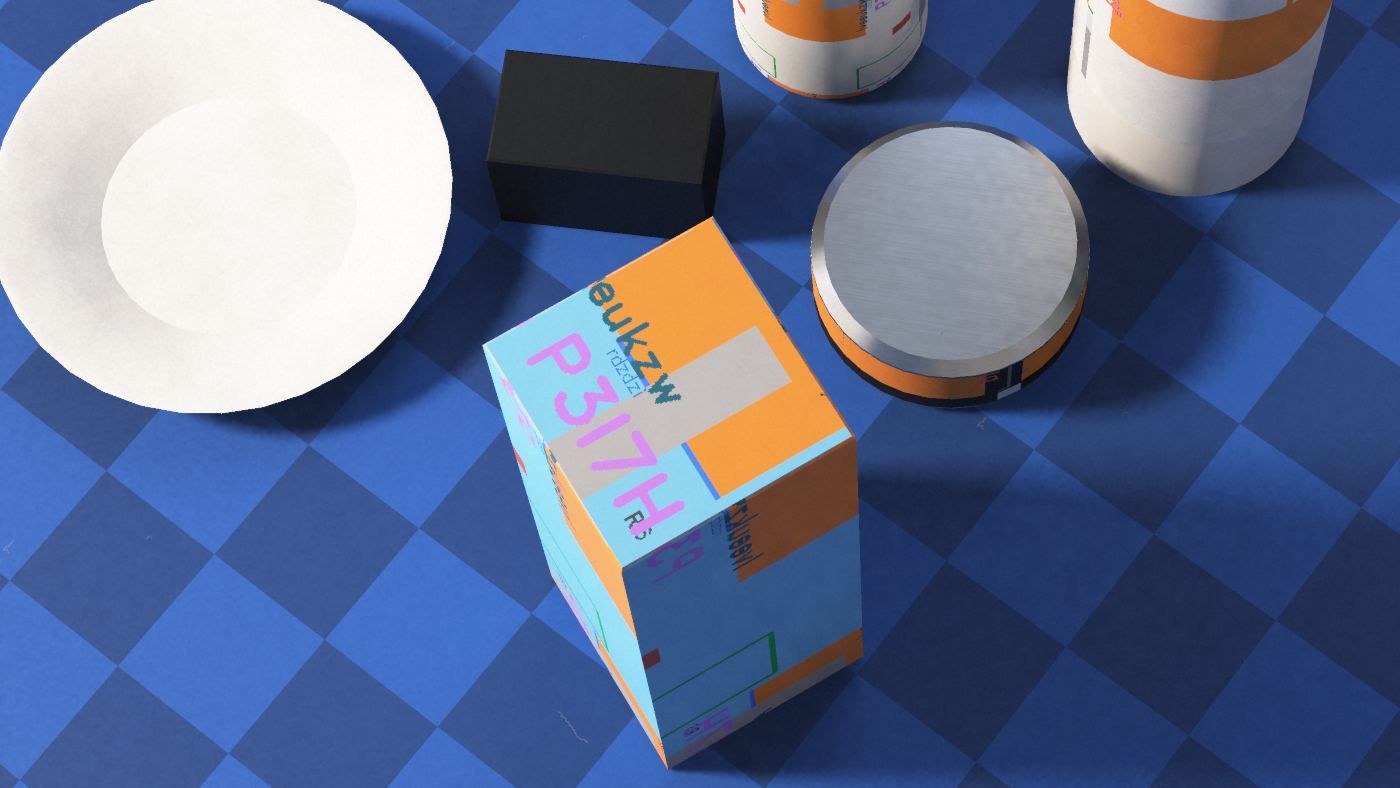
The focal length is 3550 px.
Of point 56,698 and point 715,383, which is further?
point 56,698

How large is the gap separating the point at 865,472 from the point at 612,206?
11.4cm

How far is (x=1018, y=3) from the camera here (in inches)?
45.06

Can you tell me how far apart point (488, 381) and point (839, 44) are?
5.95 inches

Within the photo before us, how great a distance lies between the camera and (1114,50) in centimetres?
104.9

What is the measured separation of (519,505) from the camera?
3.586 ft

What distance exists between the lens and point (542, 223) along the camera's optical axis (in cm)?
112.4

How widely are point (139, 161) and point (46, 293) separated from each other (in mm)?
57

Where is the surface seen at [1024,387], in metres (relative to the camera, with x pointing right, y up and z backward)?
(0.100, 0.002, -1.094)

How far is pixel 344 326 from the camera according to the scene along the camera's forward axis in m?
1.102

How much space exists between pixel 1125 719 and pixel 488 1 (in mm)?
313

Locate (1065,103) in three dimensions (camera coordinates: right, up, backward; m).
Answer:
(0.117, 0.093, -1.131)

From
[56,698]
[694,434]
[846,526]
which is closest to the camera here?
[694,434]

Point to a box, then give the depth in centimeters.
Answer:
(688, 488), 88.5 centimeters

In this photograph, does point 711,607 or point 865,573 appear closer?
point 711,607

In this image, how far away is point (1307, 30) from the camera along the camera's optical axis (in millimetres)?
1032

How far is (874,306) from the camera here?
107.2cm

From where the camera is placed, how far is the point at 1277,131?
109.3 cm
